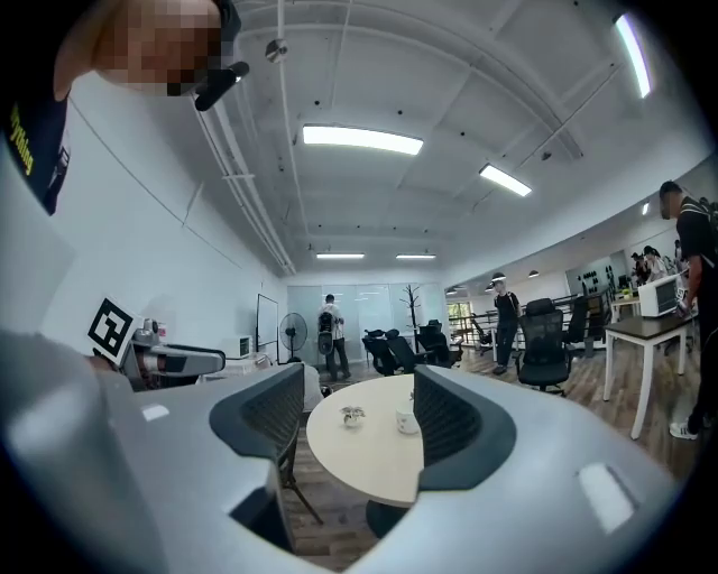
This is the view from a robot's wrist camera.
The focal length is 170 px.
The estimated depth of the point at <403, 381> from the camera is 3 ft.
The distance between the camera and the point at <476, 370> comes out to 9 ft.
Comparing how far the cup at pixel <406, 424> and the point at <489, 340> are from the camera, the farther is the point at <489, 340>.
